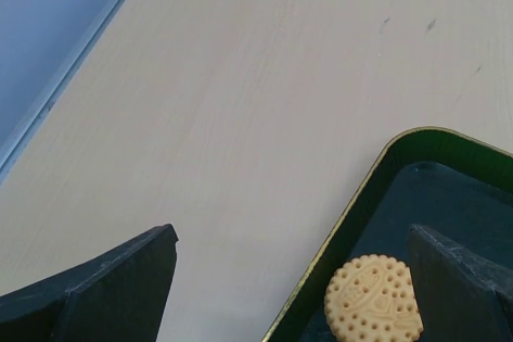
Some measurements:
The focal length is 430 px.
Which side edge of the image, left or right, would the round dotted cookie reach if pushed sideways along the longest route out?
Left

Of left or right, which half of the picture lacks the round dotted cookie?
Left

